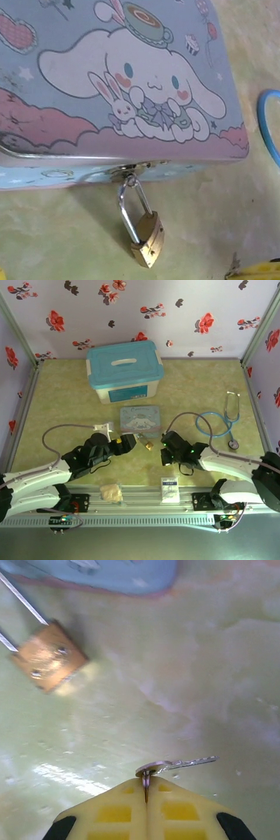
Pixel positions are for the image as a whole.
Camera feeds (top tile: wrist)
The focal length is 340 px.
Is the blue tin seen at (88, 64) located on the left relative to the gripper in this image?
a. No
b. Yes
b. Yes

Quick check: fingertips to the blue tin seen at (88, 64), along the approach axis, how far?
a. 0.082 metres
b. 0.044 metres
a. 0.082 metres

